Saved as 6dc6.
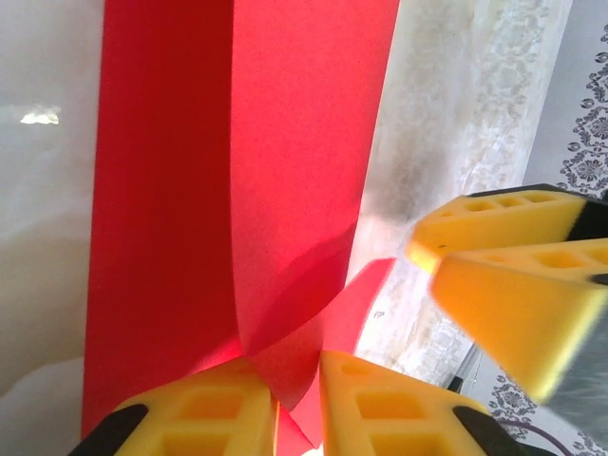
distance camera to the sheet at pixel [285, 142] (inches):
3.8
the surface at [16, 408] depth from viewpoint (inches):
2.5
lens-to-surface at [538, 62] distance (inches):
14.5
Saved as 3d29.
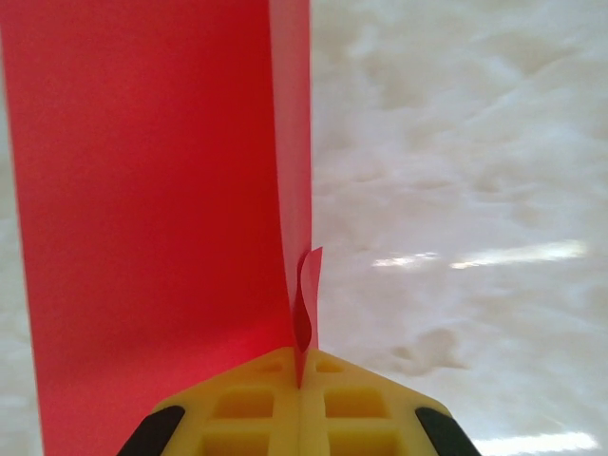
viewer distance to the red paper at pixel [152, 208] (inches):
9.2
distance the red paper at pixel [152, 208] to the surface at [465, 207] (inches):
7.8
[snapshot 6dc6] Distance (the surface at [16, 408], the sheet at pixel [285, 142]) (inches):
3.0
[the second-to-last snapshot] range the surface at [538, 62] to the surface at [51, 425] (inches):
18.2
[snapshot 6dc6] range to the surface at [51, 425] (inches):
2.7
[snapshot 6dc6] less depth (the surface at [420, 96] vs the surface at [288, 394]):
surface at [288, 394]
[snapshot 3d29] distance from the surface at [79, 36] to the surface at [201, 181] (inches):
4.8
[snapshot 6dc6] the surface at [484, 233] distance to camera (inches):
4.8
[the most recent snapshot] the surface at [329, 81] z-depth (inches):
9.7
